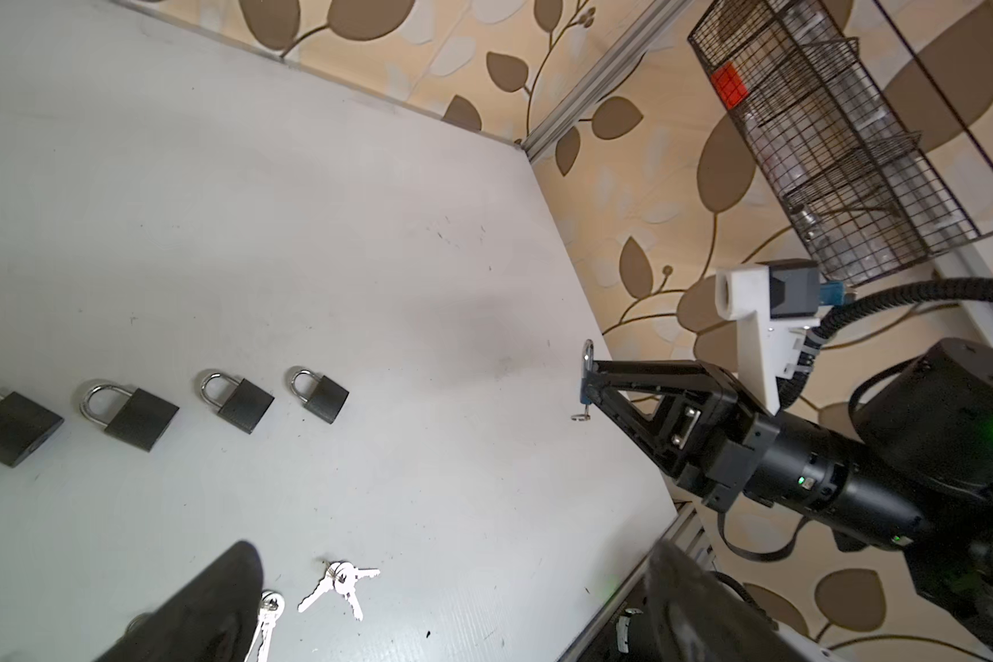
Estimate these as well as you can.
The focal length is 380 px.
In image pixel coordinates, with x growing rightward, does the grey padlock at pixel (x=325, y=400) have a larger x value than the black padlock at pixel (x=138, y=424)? yes
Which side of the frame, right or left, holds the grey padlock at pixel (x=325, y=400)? left
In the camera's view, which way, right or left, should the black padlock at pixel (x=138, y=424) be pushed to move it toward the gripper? right
